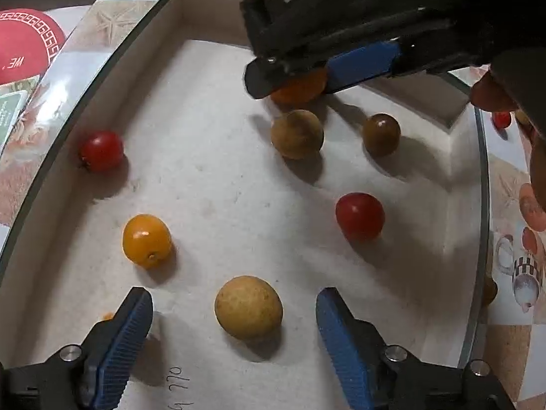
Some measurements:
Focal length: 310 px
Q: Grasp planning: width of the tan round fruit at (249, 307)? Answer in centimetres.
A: 2.5 cm, roughly.
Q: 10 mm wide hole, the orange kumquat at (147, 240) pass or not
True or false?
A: False
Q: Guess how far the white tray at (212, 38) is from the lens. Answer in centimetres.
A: I'd estimate 17.9 cm.
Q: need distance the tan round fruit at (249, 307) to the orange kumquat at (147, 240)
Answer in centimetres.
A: ~4.9 cm
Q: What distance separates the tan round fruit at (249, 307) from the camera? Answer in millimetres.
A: Approximately 110 mm.
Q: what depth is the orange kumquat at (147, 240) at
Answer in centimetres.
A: Its depth is about 12.1 cm.
